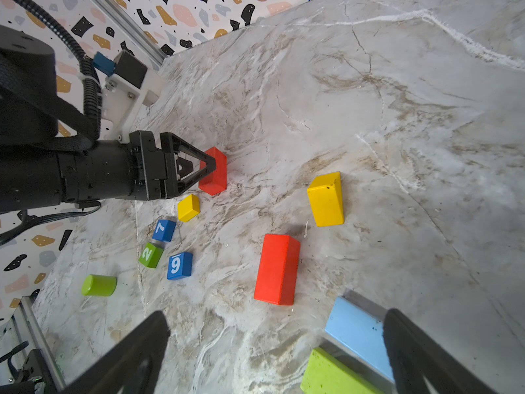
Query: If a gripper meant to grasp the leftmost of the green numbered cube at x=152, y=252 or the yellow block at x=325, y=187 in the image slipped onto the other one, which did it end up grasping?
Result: The yellow block
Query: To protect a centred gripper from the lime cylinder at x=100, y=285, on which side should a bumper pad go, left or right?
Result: Left
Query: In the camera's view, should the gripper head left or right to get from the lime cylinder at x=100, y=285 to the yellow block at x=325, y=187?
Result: Right
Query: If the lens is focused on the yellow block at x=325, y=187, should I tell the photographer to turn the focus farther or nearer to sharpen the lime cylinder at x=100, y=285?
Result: Farther
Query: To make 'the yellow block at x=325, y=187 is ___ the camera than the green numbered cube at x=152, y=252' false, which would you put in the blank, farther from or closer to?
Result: Farther from
